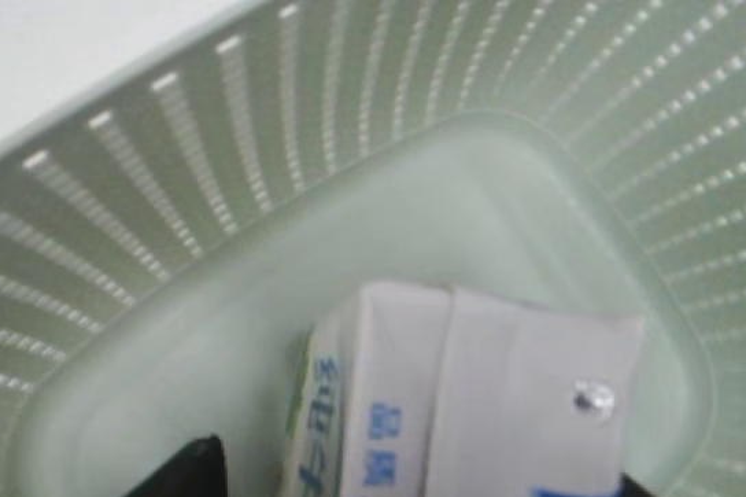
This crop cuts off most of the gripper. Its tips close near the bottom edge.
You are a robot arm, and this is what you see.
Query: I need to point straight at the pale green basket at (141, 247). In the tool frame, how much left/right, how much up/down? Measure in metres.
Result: 0.057 m to the left; 0.031 m up
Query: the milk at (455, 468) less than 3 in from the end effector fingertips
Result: Yes
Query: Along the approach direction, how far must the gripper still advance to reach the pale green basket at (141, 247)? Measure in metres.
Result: 0.050 m
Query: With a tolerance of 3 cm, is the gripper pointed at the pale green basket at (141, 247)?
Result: No
